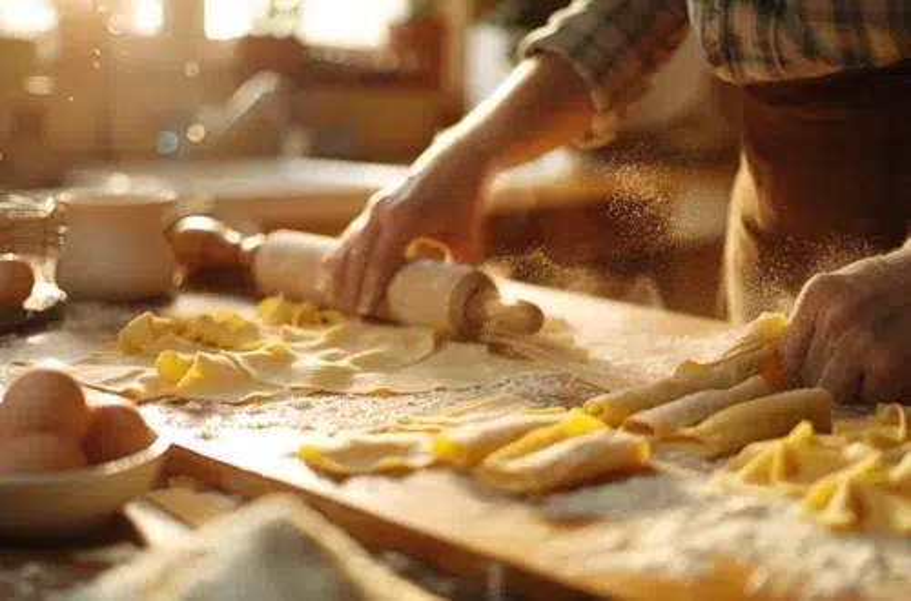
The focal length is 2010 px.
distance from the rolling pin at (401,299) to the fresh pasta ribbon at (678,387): 1.3 feet
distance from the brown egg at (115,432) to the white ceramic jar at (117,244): 2.3 feet
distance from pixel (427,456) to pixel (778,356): 1.1 feet
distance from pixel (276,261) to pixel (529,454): 2.2 feet
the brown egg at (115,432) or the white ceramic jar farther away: The white ceramic jar
